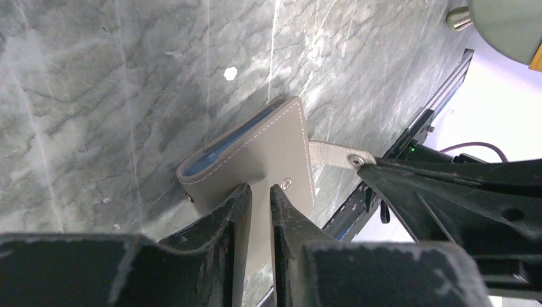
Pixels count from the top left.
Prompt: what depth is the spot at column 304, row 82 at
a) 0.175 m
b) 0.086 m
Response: a

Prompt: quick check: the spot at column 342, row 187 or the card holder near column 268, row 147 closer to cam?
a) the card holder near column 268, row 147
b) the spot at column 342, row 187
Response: a

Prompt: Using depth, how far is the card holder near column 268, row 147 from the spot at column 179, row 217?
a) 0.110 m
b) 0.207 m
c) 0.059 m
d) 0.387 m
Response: c

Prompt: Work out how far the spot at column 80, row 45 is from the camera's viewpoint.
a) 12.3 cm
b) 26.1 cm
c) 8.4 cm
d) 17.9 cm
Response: c

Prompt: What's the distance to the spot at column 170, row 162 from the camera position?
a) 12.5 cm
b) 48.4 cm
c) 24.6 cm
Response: a

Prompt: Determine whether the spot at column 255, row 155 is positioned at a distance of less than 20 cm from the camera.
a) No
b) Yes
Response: b

